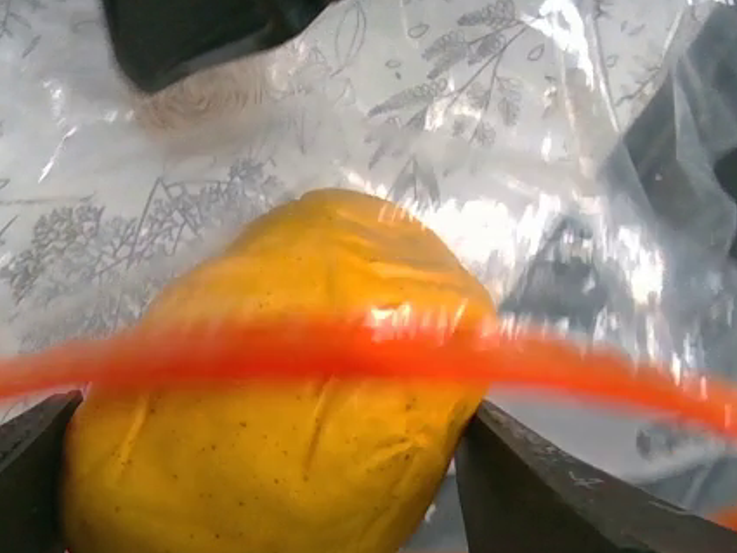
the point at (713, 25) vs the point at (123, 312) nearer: point at (123, 312)
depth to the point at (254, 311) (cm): 12
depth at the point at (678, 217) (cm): 24
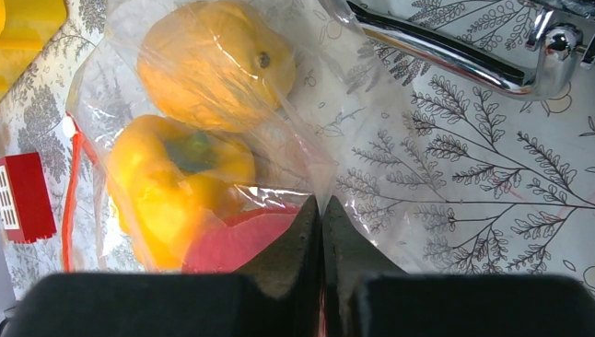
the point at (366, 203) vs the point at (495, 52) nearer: point at (495, 52)
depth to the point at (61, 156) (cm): 44
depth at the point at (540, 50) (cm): 11
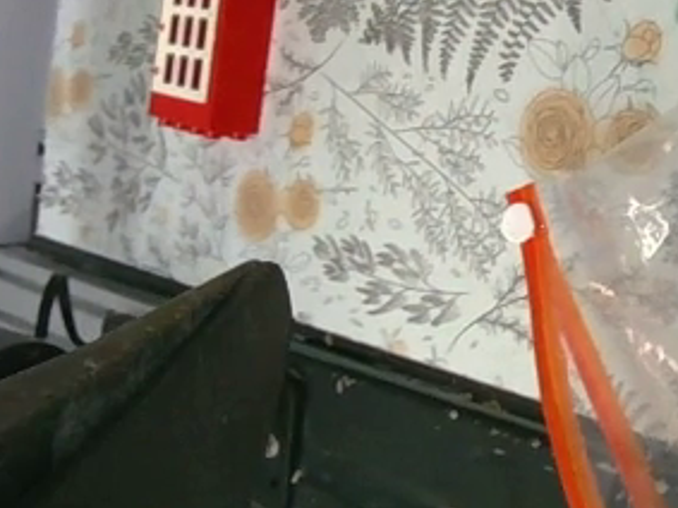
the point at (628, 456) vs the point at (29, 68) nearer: point at (628, 456)
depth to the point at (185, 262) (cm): 66
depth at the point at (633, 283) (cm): 40
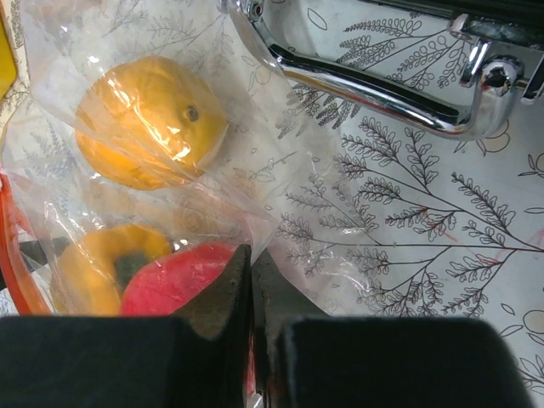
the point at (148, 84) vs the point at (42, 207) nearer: point at (148, 84)
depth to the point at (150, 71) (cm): 17
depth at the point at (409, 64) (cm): 14
